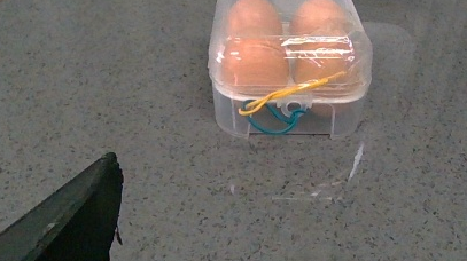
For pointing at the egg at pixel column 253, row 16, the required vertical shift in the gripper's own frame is down.
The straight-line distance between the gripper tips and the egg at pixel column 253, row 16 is 216 mm.
